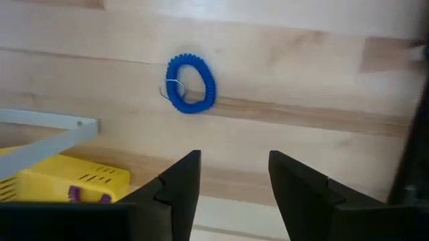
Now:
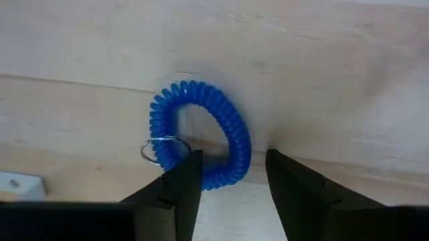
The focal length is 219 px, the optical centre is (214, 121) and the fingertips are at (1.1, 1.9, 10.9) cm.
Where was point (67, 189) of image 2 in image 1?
[111, 127]
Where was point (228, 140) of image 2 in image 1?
[205, 85]
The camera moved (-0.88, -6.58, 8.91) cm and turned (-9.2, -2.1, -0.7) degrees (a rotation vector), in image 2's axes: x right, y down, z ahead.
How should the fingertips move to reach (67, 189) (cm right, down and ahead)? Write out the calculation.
Match in image 1: (111, 127)
Lens distortion: small
Corrected for the turn = (111, 127) rotated by (9.2, 2.1, 0.7) degrees = (120, 91)
Shift in y = 91 − 189 = -98 px
Pixels from centre = 91 − 121 = -30 px
Depth = (focal length × move down − pixels from centre × move ahead) ÷ shift = (219 × (-6.58) − (-30) × 8.91) ÷ (-98) = (-1441.02 − (-267.3)) ÷ (-98) = -1173.72 ÷ (-98) = 12.0 cm
Right of the camera = (x − centre x) × depth ÷ focal length = (67 − 214) × 12.0 ÷ 219 = -8.1 cm
Down from the camera = (y − centre y) × depth ÷ focal length = (189 − 121) × 12.0 ÷ 219 = 3.7 cm
From the fingertips = (right, down, depth) − fingertips = (-8.1, 3.7, 12.0) − (1.1, 1.9, 10.9) = (-9.2, 1.8, 1.1) cm
Would the fingertips close on that exact spot? no
